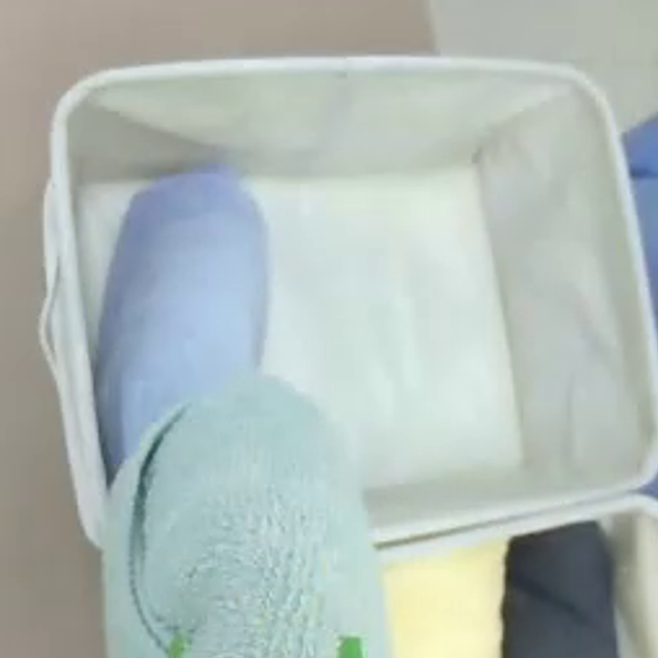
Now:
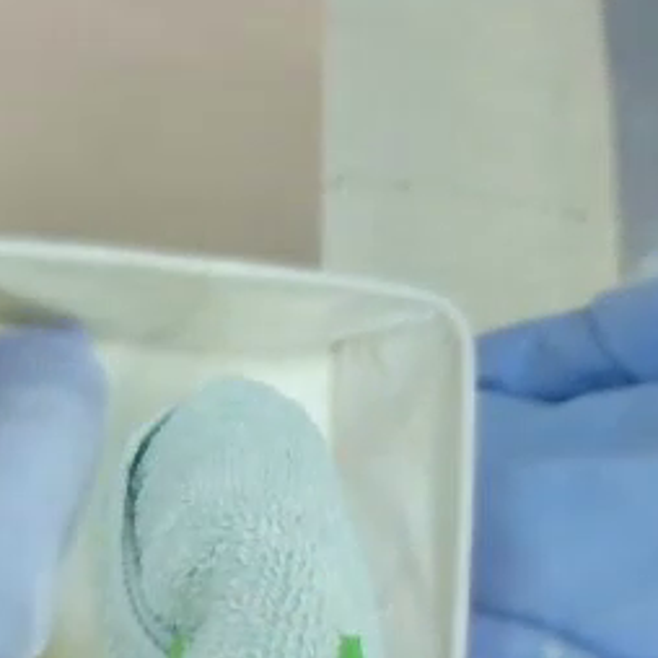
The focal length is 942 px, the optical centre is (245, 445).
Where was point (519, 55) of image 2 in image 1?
out of view
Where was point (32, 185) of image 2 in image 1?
[159, 48]
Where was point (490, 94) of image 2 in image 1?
out of view
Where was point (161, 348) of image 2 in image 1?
[313, 178]
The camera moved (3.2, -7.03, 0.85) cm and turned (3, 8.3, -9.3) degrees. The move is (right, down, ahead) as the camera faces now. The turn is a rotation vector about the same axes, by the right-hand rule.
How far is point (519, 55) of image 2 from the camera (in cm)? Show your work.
In image 1: out of view, so can't triangulate
Depth: about 171.9 cm
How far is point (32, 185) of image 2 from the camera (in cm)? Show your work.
In image 1: (159, 48)
Lens distortion: too large to triangulate
Depth: about 52.2 cm
